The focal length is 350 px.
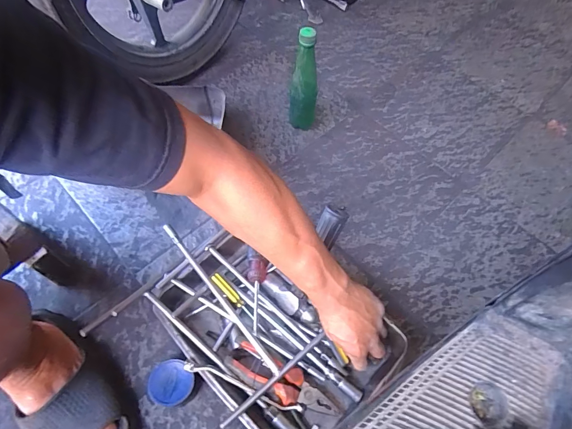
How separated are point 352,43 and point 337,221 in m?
0.65

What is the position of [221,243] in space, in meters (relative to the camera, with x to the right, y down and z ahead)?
(-0.107, 0.049, 0.601)

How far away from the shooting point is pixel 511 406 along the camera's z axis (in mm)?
302

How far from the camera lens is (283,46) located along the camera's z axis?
36.88 inches

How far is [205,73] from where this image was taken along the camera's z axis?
0.87 m

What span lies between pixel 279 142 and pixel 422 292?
0.42m

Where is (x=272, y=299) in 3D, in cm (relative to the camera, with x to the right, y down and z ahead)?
(-2.1, 13.8, 57.8)

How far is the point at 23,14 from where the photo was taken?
21.1 cm

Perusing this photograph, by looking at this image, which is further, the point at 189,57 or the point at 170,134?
the point at 189,57

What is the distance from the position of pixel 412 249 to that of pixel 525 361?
336mm

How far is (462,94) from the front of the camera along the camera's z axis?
84.7 centimetres

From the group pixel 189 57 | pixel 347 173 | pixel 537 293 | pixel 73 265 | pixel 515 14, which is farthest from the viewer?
pixel 515 14

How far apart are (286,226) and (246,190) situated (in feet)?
0.21

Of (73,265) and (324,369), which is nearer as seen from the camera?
(324,369)

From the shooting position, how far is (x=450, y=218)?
0.68 m

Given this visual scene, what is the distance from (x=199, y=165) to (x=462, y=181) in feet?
1.97

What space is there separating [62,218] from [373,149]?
630 mm

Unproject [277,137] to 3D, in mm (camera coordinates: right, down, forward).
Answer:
(-17, -171, 783)

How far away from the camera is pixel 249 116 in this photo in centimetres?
81.5

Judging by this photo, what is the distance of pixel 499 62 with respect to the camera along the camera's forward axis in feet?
2.98

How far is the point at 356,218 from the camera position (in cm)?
68.1

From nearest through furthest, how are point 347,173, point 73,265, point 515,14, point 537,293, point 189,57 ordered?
point 537,293
point 73,265
point 347,173
point 189,57
point 515,14

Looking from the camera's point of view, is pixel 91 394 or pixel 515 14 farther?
pixel 515 14
